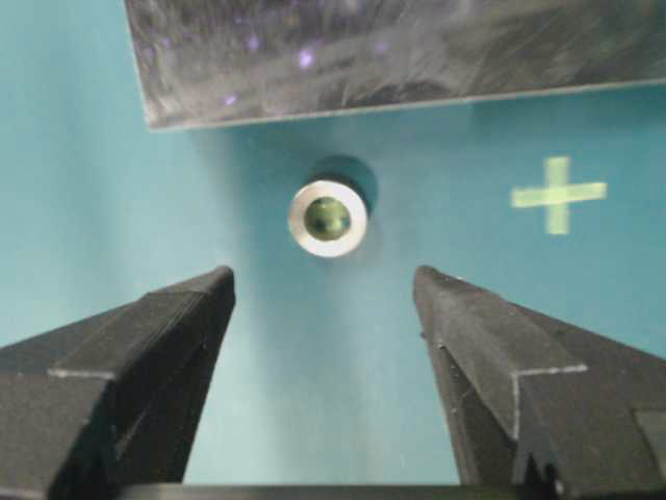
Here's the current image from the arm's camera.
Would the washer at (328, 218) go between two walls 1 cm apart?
nope

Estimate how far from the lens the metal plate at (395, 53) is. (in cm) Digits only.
17.7

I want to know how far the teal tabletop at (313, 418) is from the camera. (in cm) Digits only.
24.9

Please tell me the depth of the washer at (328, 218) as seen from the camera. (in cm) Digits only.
22.0

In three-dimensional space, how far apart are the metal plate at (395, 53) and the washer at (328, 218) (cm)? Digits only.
6.2

